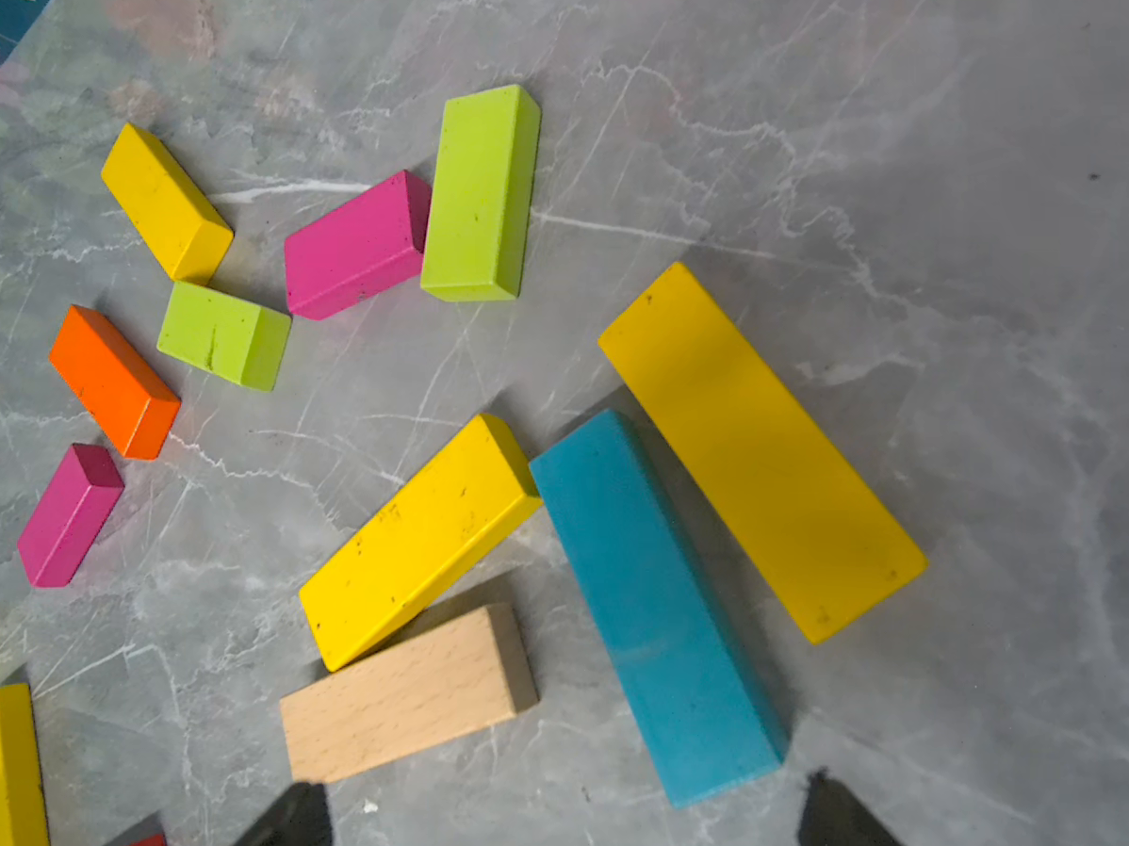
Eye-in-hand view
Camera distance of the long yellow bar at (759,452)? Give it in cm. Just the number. 15.1
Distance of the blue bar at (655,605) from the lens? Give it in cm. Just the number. 15.7
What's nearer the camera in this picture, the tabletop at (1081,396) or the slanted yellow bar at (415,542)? tabletop
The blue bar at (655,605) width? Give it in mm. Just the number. 29
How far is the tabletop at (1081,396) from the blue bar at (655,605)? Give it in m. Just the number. 0.100
